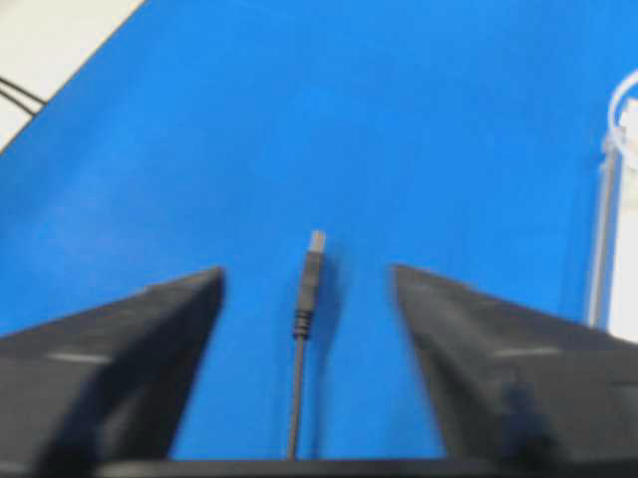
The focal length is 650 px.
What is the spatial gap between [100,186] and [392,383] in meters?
0.15

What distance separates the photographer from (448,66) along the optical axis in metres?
0.34

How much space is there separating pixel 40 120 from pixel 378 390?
0.20 meters

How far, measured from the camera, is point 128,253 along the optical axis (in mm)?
265

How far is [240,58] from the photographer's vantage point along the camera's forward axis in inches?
13.31

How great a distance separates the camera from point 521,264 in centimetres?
26.5

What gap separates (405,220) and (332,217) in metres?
0.03

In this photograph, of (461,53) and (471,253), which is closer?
(471,253)

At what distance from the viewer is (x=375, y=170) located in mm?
293

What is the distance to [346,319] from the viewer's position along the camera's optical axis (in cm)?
24.8

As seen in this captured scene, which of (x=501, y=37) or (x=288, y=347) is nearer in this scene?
(x=288, y=347)

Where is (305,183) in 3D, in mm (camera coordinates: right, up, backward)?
(-4, 29, -288)

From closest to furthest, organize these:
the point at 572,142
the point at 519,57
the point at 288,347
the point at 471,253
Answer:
the point at 288,347 < the point at 471,253 < the point at 572,142 < the point at 519,57

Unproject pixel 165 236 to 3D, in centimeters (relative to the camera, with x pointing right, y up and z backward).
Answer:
(-6.2, 0.5, -27.0)

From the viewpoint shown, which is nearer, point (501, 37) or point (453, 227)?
point (453, 227)

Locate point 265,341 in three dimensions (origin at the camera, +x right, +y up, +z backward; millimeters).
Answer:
(-18, -35, -242)

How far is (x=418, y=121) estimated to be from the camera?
12.30 inches

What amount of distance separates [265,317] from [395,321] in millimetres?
50

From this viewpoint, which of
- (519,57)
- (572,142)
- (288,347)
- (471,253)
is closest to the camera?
(288,347)

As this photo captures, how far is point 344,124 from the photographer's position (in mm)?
310

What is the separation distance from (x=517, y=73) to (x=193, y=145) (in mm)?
171

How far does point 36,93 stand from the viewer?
321 millimetres

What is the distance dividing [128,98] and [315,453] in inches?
7.81
